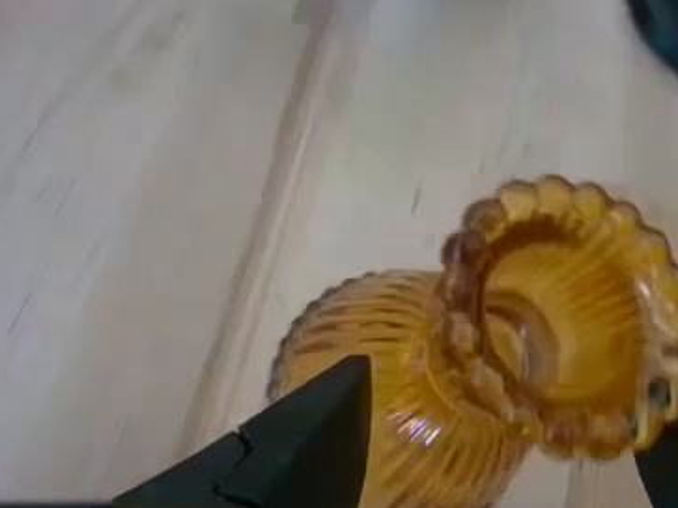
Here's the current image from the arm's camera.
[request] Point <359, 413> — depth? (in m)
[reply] 0.095
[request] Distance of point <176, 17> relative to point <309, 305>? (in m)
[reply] 0.095
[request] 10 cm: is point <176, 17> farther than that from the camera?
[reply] Yes
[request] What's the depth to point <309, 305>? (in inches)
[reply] 6.4
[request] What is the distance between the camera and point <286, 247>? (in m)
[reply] 0.171
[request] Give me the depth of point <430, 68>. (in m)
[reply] 0.200
